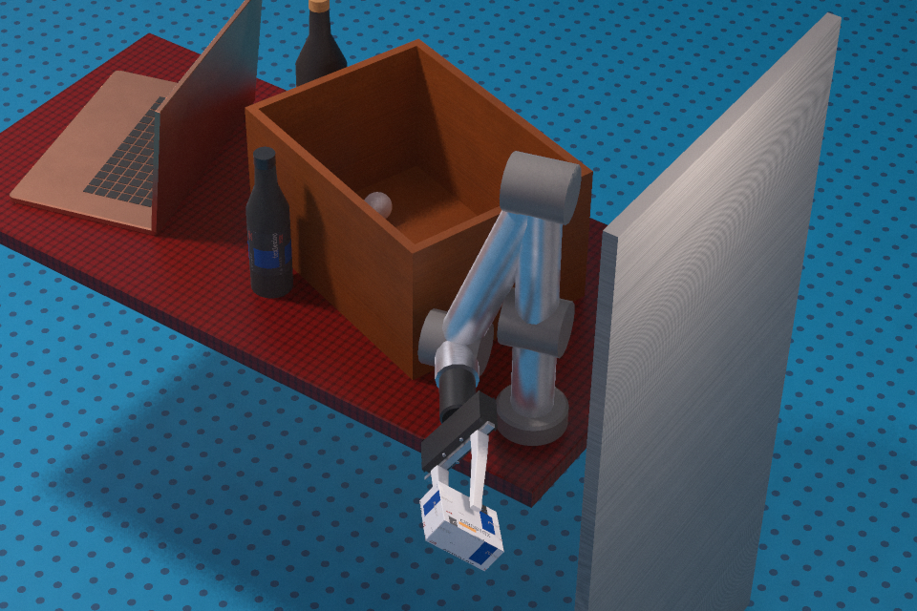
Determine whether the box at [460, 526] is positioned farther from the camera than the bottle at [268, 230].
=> No.
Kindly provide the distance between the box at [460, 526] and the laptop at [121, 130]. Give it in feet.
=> 4 feet.
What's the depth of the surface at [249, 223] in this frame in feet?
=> 9 feet.
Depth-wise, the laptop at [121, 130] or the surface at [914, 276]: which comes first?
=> The laptop at [121, 130].
